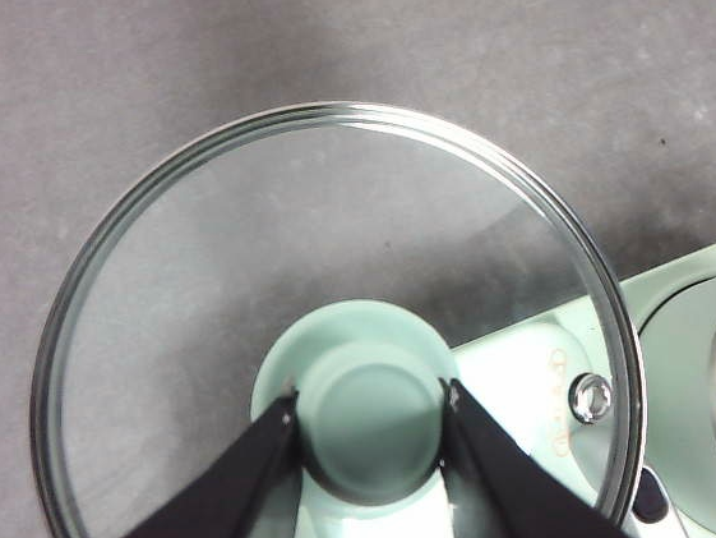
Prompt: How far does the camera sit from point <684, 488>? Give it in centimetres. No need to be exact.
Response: Around 30 cm.

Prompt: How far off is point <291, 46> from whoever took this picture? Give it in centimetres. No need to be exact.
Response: It's roughly 44 cm from the lens.

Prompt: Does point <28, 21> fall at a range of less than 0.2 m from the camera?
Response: No.

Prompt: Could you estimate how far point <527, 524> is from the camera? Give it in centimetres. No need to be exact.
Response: 7 cm, roughly.

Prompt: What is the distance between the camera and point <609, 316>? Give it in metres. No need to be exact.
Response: Around 0.15 m.

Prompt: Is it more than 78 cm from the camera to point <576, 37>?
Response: No.

